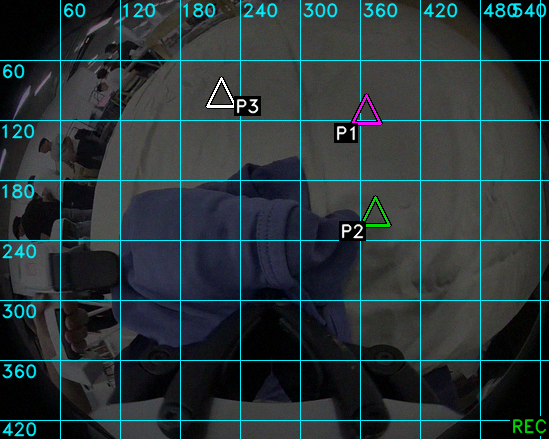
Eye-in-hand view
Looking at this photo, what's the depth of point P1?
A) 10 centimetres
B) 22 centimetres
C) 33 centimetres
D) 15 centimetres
A

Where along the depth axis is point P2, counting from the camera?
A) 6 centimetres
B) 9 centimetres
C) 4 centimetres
B

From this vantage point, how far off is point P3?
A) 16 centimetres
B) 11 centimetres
A

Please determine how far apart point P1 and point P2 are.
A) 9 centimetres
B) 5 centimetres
A

